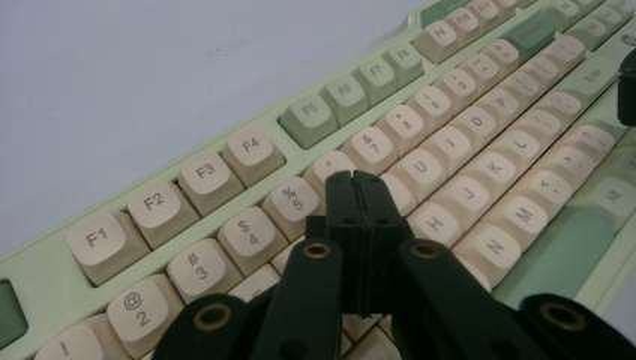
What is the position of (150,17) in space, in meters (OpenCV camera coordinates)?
(-0.119, -0.115, 0.228)

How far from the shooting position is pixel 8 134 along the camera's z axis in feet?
0.556

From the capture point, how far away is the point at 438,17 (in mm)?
184

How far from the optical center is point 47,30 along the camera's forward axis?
217 mm

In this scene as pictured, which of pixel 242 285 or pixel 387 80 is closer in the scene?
pixel 242 285

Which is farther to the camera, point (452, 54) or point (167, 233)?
point (452, 54)

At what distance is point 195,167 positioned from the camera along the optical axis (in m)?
0.114

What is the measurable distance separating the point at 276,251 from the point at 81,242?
0.195 ft

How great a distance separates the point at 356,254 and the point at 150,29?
225 millimetres

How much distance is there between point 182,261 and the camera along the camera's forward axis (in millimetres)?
100

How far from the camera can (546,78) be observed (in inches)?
6.23

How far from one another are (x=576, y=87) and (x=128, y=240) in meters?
0.202

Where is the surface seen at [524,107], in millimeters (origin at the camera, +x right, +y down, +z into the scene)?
(96, -34, 151)

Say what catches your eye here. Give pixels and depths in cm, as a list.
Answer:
- keyboard (465,150): 13.2 cm

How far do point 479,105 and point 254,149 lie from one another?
0.102 metres

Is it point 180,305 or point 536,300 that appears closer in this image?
point 536,300

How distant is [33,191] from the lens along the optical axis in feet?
0.498

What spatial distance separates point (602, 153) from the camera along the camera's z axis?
0.447ft
